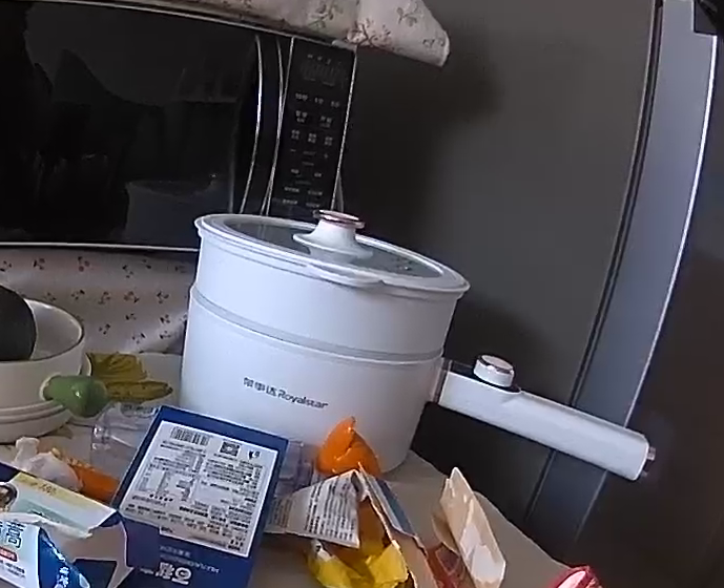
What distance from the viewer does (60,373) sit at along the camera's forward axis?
447 mm

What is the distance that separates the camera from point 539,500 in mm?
654

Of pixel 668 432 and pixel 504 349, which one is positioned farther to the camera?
pixel 504 349

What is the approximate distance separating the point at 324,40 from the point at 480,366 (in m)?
0.37

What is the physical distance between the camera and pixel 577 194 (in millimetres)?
651

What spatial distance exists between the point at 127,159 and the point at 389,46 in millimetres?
293

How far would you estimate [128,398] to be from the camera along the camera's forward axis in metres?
0.57

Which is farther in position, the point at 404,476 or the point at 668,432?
the point at 668,432

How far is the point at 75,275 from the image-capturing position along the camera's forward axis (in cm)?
62.5

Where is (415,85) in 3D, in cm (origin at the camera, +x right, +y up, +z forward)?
(8.8, 29.4, 88.4)

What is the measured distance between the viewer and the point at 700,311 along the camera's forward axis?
59.0 cm

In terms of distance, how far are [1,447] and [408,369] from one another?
1.055ft

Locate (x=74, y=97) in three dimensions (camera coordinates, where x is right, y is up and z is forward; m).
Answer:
(-0.253, 0.198, 0.551)

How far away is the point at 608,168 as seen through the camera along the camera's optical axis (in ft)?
2.03

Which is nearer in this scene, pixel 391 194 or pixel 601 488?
pixel 601 488

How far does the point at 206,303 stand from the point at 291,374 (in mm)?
95

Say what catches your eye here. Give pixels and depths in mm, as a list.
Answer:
- white electric pot (312, 339): 470 mm
- microwave (102, 129): 576 mm
- torn blue box (186, 528): 335 mm

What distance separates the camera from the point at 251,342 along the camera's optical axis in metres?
0.48
